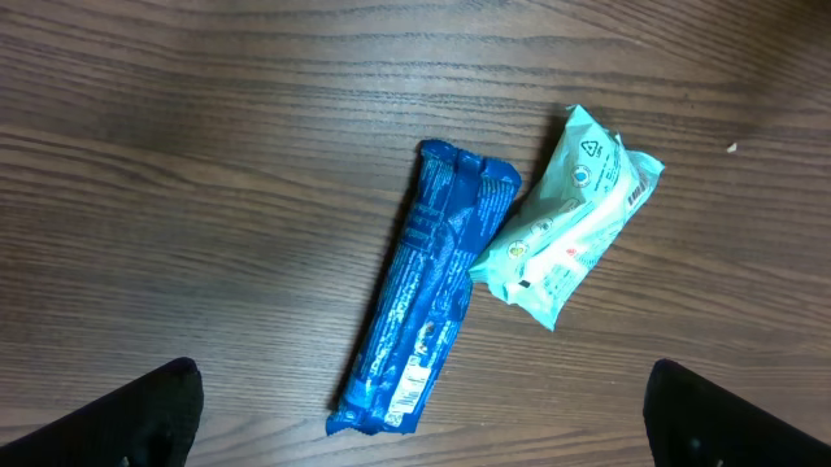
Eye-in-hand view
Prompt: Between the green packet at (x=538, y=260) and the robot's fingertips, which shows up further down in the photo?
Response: the robot's fingertips

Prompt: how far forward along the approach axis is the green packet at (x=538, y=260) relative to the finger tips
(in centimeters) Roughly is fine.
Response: 14 cm

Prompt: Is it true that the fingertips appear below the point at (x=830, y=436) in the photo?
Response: no

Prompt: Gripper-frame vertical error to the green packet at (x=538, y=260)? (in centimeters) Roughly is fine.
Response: down by 5 cm

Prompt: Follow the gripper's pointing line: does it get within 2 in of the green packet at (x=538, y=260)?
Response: no

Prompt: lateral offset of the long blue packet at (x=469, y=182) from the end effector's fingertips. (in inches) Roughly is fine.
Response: right by 1 in

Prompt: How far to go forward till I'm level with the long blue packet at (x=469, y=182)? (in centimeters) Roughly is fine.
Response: 15 cm

